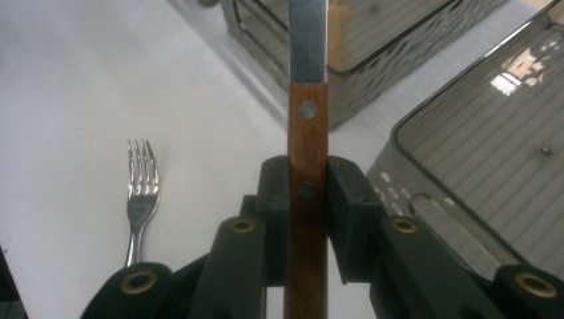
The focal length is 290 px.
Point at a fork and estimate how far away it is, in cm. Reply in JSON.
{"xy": [144, 192], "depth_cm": 22.3}
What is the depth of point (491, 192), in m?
0.216
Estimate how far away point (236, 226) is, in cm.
6.8
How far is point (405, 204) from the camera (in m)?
0.184
